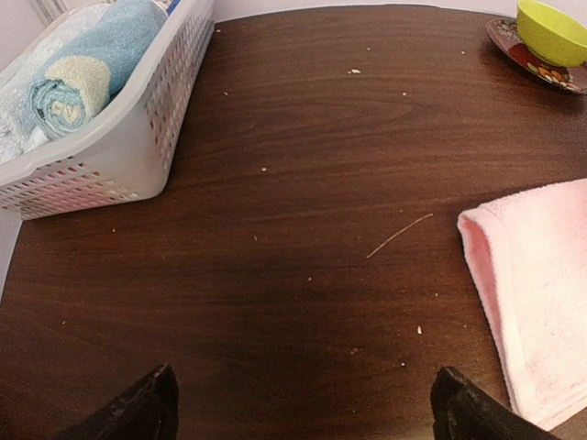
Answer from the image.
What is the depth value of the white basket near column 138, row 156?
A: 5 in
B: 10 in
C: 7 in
C
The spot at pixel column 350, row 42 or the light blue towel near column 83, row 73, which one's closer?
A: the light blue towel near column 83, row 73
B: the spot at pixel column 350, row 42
A
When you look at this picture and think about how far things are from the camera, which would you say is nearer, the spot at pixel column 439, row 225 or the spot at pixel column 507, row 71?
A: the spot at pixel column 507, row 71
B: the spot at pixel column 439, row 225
B
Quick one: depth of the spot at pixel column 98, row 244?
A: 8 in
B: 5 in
A
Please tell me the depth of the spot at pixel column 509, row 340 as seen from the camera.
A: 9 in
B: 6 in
B
